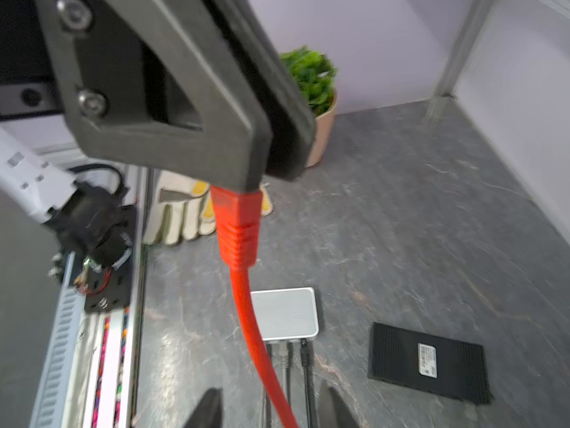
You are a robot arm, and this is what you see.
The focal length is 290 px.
- Suppose someone pokes the black switch so it slides right in the picture; does it go away from the centre or toward the centre of the frame?
(1) away from the centre
(2) toward the centre
- 1
- Suppose a leash fixed at the camera lets a toy go as far as the orange plug at most. Could the toy get to the black switch?
(1) no
(2) yes
- 1
- Suppose the gripper picks items starting from the bottom of the frame and working up. Which of the orange plug or the black switch does it pick second?
(1) the orange plug
(2) the black switch
- 1
- If this photo were converted to a disparity image with closer points shown lighter, which would be darker, the black switch or the orange plug?
(1) the orange plug
(2) the black switch
- 2
- Suppose a haze effect is added that grows stronger toward the bottom of the picture; which of the orange plug or the black switch looks hazier?
(1) the black switch
(2) the orange plug
- 1
- If we keep only the pixel columns to the right of the orange plug's center, is the black switch's center kept?
(1) yes
(2) no
- 1
